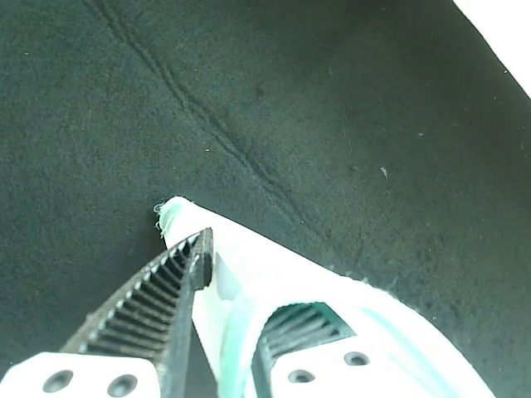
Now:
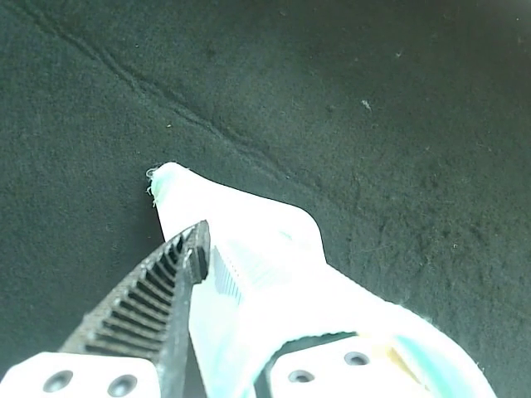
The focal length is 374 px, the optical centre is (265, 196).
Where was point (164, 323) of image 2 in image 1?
on the gripper
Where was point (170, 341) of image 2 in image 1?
on the gripper
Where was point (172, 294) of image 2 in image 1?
on the gripper
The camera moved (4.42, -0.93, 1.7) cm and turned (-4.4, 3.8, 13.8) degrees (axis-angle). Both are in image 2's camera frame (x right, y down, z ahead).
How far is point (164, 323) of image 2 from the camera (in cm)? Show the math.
Match in image 1: it moves with the camera, so can't triangulate
Estimated depth ≈ 9.2 cm
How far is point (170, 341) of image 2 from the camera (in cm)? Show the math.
Match in image 1: it moves with the camera, so can't triangulate
Estimated depth ≈ 8.8 cm
